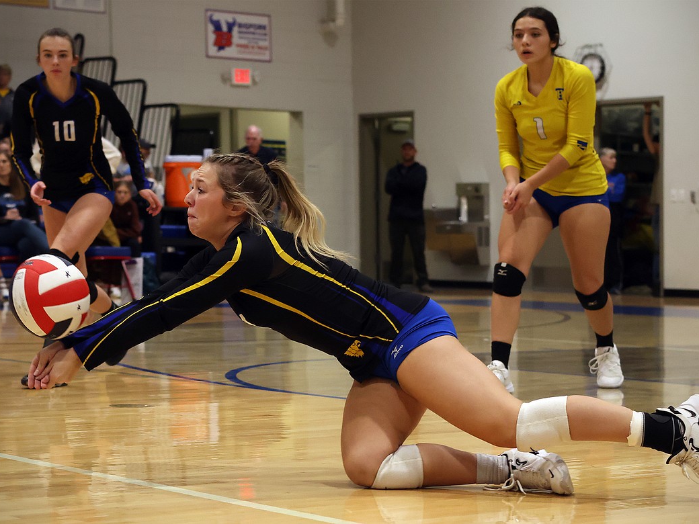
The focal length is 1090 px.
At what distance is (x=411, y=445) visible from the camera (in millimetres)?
2953

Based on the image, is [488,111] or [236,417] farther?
[488,111]

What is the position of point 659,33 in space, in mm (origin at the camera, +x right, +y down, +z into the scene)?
(3915, -2887, 13744)

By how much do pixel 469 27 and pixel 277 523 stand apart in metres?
14.3

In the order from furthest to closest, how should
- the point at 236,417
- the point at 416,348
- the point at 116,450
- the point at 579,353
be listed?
the point at 579,353
the point at 236,417
the point at 116,450
the point at 416,348

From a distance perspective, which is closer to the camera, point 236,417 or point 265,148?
point 236,417

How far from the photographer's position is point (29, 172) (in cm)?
573

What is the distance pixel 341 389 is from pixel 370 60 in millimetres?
13121

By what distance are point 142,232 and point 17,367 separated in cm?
637

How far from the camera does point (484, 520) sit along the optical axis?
254 cm

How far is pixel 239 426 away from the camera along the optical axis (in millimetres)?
3962

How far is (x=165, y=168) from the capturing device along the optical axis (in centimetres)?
1390

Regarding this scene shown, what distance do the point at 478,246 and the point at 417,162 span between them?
5.42ft

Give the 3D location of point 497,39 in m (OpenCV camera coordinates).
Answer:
(2.13, -3.19, 15.63)

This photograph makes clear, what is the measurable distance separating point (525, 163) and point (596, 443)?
6.11 ft

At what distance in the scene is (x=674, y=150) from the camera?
1361 centimetres

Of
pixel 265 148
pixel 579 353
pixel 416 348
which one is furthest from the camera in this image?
pixel 265 148

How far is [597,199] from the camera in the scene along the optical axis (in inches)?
199

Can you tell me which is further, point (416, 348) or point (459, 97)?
point (459, 97)

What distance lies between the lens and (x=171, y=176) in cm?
1381

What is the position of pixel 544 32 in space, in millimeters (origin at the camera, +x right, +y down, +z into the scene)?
(870, -1023, 4849)

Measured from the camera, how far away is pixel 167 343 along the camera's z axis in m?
7.27

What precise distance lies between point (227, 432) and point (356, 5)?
577 inches
